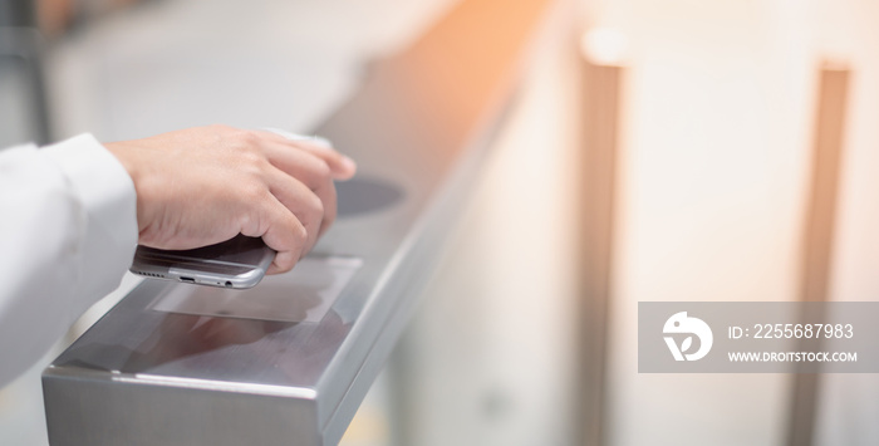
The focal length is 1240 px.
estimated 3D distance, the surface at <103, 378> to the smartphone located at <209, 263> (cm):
8.5
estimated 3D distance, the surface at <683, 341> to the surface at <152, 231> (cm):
44.7
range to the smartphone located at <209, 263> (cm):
62.9
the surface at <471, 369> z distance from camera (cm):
91.9
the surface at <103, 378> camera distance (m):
0.574
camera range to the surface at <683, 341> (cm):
91.4
